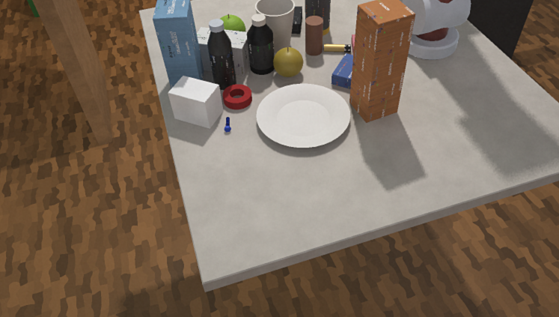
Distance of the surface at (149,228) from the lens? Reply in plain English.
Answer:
About 197.6 cm from the camera.
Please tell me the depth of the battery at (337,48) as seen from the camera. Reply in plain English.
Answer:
It's 114.1 cm away.
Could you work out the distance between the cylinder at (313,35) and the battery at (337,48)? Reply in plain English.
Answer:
It's about 7.3 cm.
